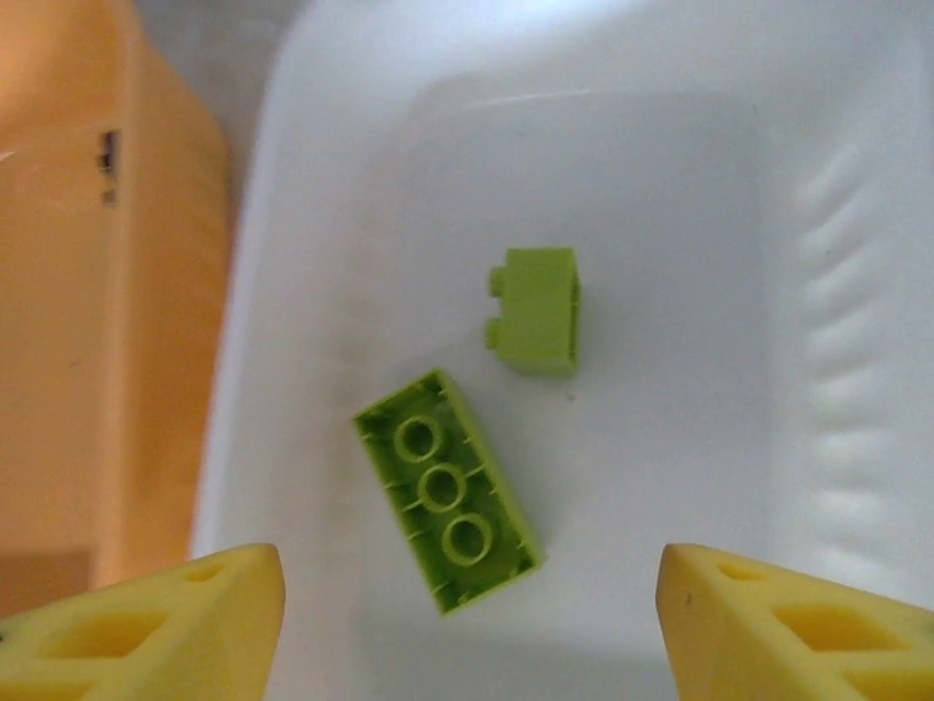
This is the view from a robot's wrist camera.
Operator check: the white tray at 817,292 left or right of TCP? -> Right.
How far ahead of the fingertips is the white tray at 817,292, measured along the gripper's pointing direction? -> ~8.9 centimeters.
